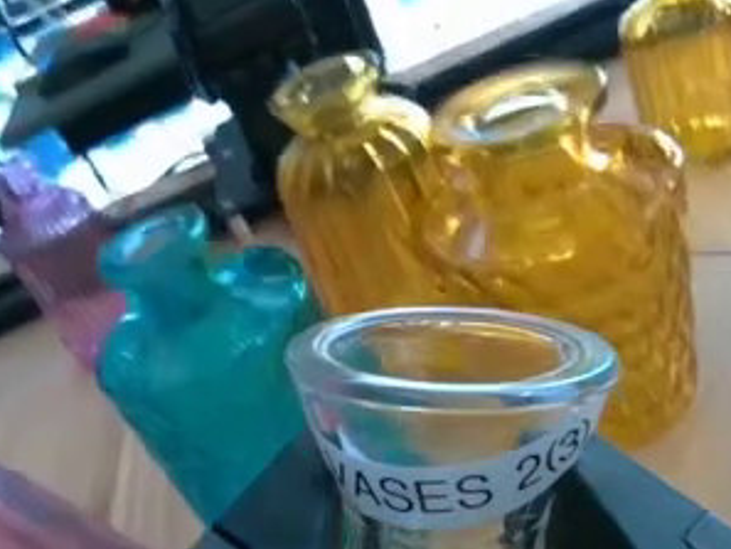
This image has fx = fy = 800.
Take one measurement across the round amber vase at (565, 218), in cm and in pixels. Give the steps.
True size ≈ 9.4 cm
Opposite edges: (445, 102), (693, 342)
Size in the image = sqrt((693 - 445)^2 + (342 - 102)^2) = 345 px
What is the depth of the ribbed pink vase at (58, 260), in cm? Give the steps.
True size ≈ 5.7 cm
Opposite edges: (25, 283), (106, 228)
Size in the image = sqrt((106 - 25)^2 + (283 - 228)^2) = 98 px
Distance = focal length * true size / size in the image = 800 * 5.7 / 98 = 46.5 cm
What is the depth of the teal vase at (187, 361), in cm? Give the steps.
True size ≈ 5.7 cm
Opposite edges: (122, 411), (302, 274)
Size in the image = sqrt((302 - 122)^2 + (411 - 274)^2) = 226 px
Distance = focal length * true size / size in the image = 800 * 5.7 / 226 = 20.2 cm
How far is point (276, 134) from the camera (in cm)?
54.7
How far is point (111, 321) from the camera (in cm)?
48.2
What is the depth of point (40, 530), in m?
0.164
